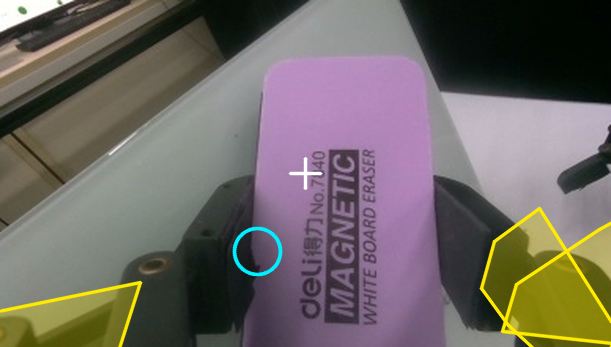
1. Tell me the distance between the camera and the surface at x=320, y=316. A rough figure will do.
7 centimetres
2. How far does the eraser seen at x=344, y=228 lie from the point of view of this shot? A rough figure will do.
8 centimetres
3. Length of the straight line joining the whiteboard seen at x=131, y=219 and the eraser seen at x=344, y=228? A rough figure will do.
7 centimetres
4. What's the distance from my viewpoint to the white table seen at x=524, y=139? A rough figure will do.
43 centimetres
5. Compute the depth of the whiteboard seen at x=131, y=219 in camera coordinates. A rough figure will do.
11 centimetres
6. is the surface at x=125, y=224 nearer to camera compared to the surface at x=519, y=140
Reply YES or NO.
YES
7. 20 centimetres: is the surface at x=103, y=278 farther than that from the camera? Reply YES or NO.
NO
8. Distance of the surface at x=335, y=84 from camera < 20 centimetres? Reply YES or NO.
YES
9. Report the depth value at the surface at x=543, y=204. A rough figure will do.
36 centimetres
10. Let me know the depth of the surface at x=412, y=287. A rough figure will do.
8 centimetres
